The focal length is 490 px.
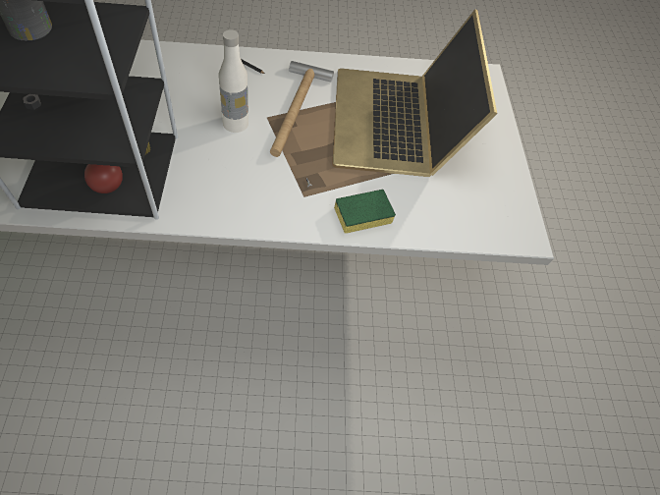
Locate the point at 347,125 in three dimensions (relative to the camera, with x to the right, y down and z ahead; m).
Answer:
(0.038, -0.284, 1.145)

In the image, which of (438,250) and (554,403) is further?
(554,403)

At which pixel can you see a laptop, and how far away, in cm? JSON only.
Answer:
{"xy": [414, 110], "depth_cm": 119.4}

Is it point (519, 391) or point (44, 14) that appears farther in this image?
point (519, 391)

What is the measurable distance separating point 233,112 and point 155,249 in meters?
0.727

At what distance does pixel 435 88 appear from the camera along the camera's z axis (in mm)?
1179

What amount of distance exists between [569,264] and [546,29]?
1358mm

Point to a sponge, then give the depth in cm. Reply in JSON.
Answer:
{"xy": [364, 211], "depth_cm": 99.6}

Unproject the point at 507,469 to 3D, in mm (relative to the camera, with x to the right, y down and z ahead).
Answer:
(480, 607, 1388)

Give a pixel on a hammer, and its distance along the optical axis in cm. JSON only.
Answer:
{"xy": [298, 100], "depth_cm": 115.1}

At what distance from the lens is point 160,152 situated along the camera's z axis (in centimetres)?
104.1

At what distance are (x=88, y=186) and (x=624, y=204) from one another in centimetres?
187.8

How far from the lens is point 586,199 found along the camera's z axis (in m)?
1.943

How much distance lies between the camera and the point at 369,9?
244.6 centimetres

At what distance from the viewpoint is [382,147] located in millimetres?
1118

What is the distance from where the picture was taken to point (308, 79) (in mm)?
1196

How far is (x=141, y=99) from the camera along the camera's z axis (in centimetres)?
90.8

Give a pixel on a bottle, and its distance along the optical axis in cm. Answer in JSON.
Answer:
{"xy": [233, 85], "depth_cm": 99.8}

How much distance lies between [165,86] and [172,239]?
0.305 meters

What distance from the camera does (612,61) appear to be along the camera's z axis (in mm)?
2420

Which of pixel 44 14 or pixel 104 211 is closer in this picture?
pixel 44 14
